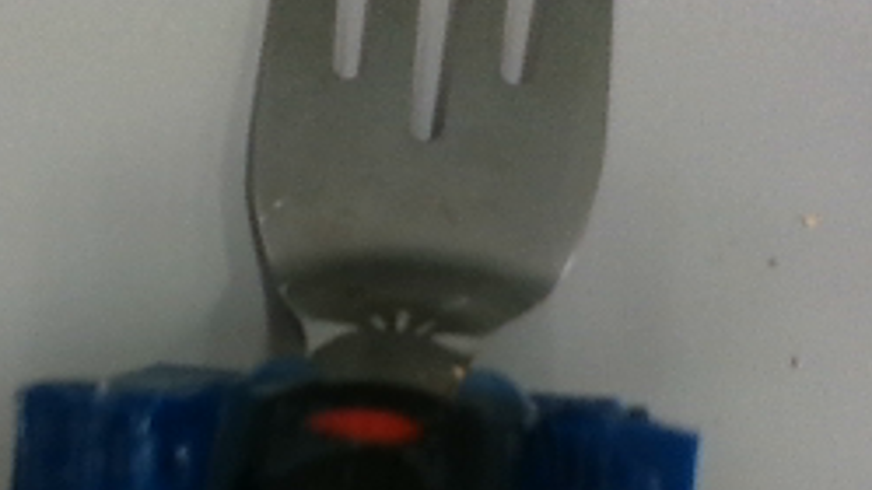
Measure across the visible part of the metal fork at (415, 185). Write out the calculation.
True size: about 4.2 cm
Edge pixels: (250, 185), (597, 185)
Size in the image = 597 - 250 = 347 px
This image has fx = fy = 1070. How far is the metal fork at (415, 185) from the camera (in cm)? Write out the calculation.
Depth = focal length * true size / size in the image = 1070 * 4.2 / 347 = 13.0 cm
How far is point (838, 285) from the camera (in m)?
0.125
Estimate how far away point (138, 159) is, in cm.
13.7
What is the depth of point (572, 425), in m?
0.076
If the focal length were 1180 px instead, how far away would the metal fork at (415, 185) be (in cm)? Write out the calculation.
Depth = focal length * true size / size in the image = 1180 * 4.2 / 347 = 14.3 cm
